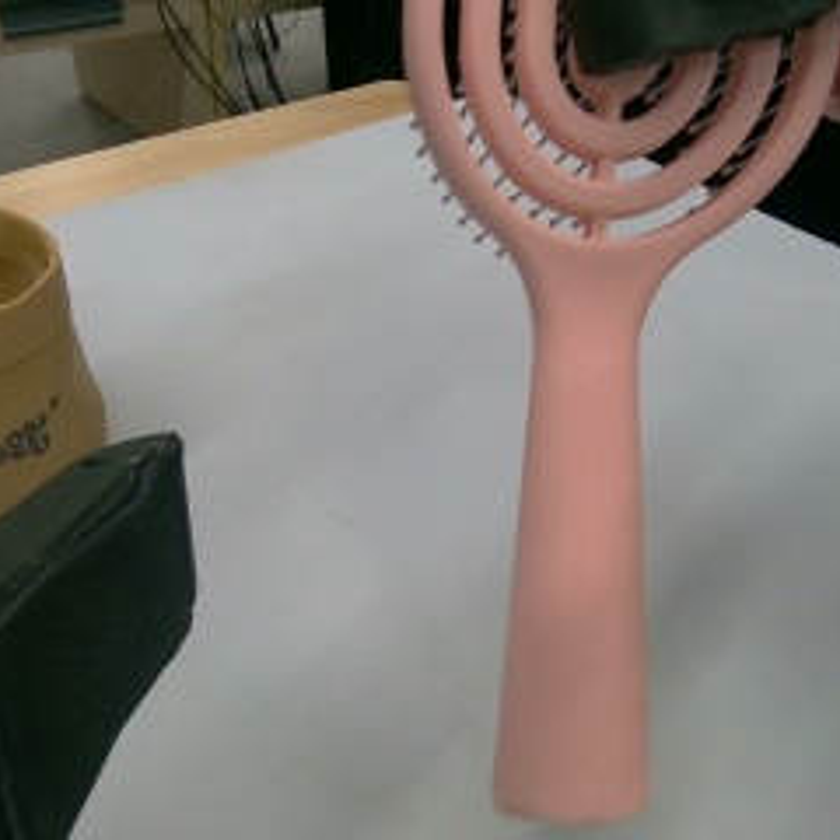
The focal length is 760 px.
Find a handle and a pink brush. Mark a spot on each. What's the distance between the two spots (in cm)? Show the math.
Handle: at (572, 726), depth ≈ 13.6 cm
Pink brush: at (596, 225), depth ≈ 13.4 cm
Offset in the image plane ≈ 8.9 cm
Depth offset = 13.6 - 13.4 = 0.2 cm
Distance = √(offset in the image plane² + depth offset²) = √(8.9² + 0.2²) = 8.9 cm
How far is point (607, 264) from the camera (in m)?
0.13
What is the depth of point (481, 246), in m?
0.41
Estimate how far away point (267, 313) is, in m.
0.34
